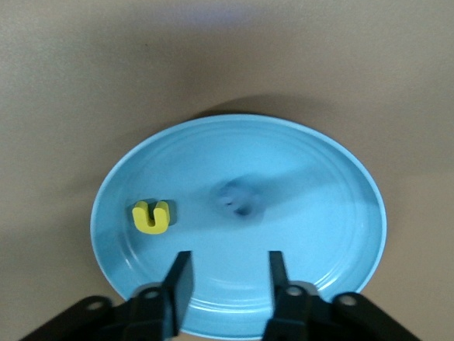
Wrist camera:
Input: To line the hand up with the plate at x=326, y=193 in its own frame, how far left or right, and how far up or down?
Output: 6.4 cm right; 2.8 cm up
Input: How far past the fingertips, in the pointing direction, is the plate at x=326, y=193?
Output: 4.7 cm
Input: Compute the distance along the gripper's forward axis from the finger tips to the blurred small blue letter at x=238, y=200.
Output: 4.9 cm
